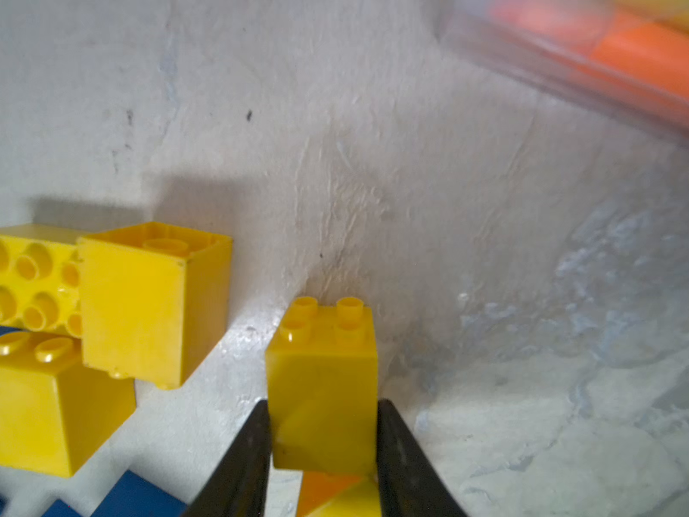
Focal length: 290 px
Seen from the camera, the spot at <474, 214> lies at a depth of 0.10 m.
From where the picture was taken, the spot at <244, 76> is about 0.09 m away.
A straight line from the spot at <183, 125> to the spot at <29, 465> would be 0.12 m long.
Of the two, the spot at <437, 471> and the spot at <183, 125>, the farther is the spot at <437, 471>.
Seen from the camera, the spot at <289, 131> lies at a depth of 0.10 m.
